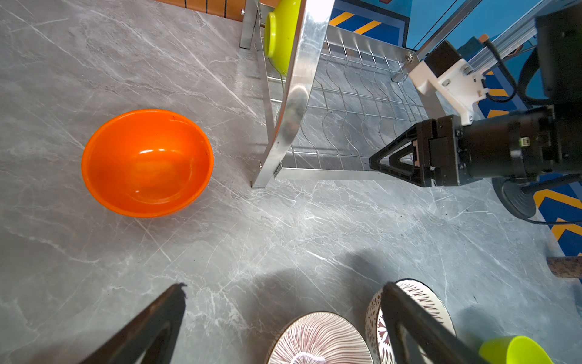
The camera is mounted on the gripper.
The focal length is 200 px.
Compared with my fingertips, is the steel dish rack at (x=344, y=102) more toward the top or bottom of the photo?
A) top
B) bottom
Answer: A)
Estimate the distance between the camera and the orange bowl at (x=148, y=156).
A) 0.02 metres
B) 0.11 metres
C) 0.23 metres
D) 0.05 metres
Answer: C)
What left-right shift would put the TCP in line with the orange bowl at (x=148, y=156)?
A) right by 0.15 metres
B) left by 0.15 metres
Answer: B)
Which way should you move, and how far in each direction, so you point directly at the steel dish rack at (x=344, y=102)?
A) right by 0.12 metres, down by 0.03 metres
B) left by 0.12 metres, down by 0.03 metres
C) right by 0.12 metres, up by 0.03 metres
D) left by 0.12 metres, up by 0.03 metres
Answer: C)
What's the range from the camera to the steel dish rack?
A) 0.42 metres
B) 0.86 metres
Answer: A)
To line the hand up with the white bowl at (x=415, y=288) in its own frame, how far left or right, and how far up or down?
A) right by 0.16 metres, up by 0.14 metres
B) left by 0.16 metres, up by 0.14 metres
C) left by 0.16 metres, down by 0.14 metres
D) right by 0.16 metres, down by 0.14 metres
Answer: D)
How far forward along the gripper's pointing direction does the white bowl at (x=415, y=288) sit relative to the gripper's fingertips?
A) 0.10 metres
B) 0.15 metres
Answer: A)
